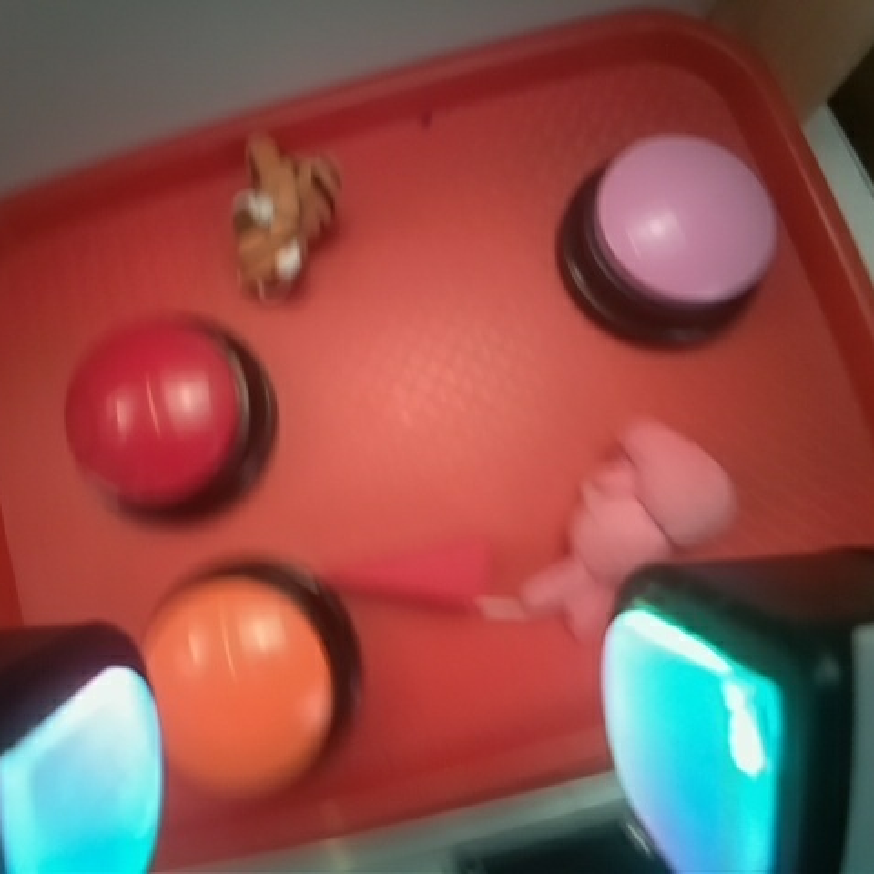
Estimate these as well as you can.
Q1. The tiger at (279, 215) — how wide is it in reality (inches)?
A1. 1.5 inches

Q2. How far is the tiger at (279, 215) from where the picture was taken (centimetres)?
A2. 23.5 centimetres

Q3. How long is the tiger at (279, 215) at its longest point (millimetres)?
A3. 58 millimetres

